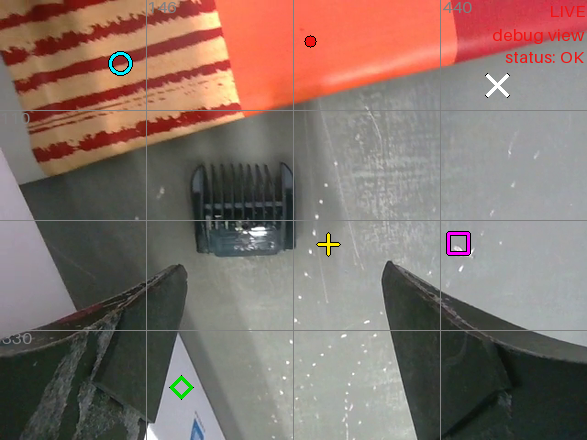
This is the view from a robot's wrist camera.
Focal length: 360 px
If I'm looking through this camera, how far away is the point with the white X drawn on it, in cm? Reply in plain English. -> It's about 17 cm away.
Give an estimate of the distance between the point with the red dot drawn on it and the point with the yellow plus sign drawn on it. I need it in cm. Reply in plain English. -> It's about 10 cm.
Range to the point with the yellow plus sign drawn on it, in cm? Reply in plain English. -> Looks like 19 cm.
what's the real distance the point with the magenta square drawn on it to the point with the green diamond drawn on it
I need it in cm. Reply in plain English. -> Around 17 cm.
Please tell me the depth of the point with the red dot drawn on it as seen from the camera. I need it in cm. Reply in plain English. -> Close to 15 cm.
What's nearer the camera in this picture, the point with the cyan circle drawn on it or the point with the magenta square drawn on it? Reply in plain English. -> That would be the point with the cyan circle drawn on it.
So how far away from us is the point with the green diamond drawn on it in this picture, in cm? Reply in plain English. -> It's 18 cm away.
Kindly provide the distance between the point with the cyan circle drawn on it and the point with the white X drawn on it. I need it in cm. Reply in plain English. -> They're about 17 cm apart.
